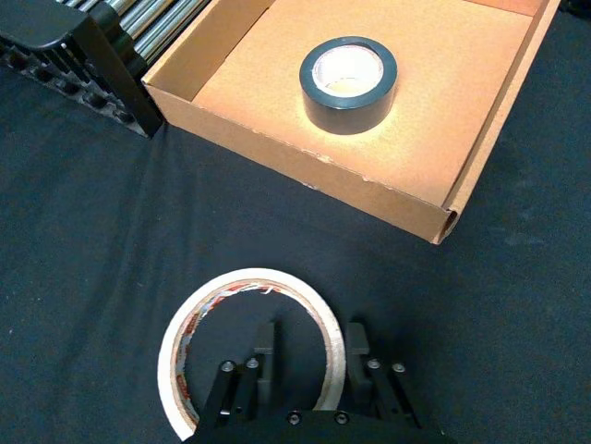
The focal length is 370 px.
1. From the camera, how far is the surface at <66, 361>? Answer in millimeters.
197 mm.
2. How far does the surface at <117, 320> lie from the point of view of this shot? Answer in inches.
8.0 in.
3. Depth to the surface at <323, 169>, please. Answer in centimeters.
19.7 cm.
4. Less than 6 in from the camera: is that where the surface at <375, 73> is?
No.
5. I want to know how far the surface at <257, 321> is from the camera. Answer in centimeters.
19.3 cm.
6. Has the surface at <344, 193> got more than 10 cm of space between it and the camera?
Yes.
